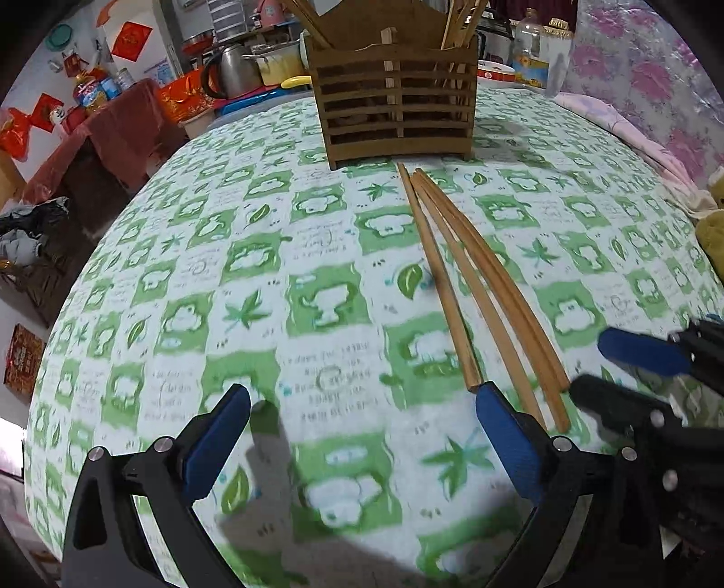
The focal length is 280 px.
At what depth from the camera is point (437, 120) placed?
0.668 feet

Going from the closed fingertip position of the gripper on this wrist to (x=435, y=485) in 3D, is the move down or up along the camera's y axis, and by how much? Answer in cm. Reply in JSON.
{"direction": "down", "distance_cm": 3.5}

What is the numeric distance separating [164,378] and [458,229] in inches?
7.98

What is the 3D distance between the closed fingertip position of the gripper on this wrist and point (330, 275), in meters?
0.063

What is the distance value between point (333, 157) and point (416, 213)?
0.107m

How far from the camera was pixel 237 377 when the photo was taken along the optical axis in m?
0.124

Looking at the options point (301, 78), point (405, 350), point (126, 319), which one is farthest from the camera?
point (301, 78)

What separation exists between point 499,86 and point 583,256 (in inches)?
24.49

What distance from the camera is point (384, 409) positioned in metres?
0.112

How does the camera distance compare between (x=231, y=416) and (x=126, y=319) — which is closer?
(x=231, y=416)

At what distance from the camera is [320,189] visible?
215 millimetres

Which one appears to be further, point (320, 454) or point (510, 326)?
point (510, 326)

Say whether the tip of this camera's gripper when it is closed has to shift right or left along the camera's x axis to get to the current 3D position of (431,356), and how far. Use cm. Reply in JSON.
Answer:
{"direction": "right", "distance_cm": 3.2}

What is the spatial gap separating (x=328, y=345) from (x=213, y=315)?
75 mm

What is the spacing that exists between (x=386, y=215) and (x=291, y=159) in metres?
0.150

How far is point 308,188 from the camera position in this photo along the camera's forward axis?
21.8cm

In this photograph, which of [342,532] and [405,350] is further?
[405,350]

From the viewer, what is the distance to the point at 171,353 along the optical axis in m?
0.135

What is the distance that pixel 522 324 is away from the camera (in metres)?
0.126

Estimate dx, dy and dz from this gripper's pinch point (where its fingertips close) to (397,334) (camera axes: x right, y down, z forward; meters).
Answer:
(0.016, -0.022, 0.002)

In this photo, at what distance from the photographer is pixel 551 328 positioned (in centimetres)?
12.6

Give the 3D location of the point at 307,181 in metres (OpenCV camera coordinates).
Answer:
(-0.050, -0.112, 0.225)

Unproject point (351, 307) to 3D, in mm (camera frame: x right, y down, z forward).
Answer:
(-6, 0, 144)

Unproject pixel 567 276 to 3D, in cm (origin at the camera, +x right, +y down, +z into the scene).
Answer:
(13.1, -2.0, 14.3)

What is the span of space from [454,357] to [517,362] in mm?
32

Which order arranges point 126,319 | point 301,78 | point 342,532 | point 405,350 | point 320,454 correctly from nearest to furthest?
1. point 342,532
2. point 320,454
3. point 405,350
4. point 126,319
5. point 301,78

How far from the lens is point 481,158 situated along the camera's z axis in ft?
0.773
